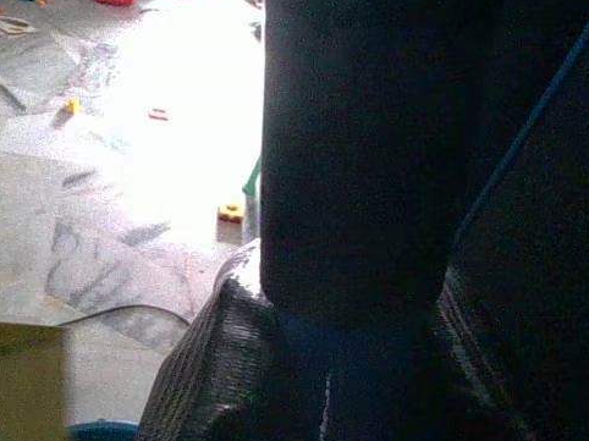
What's the z-distance of the point at 56,268 from the camera?
Answer: 43.1 in
Find the distance between the point at 138,337 and the camera.
Answer: 39.9 in
Camera-to-point at 323,335 range?
Answer: 2.5 in
Work out how far the point at 122,340 is from the point at 323,335.
Answer: 40.4 in
Work out how far the point at 98,235 is from the camera's viewpoint.
Answer: 47.9 in
Give me the range from the camera to the point at 97,262.
Answer: 45.1 in
How far back from the lens is the point at 122,340?
Answer: 39.3 in
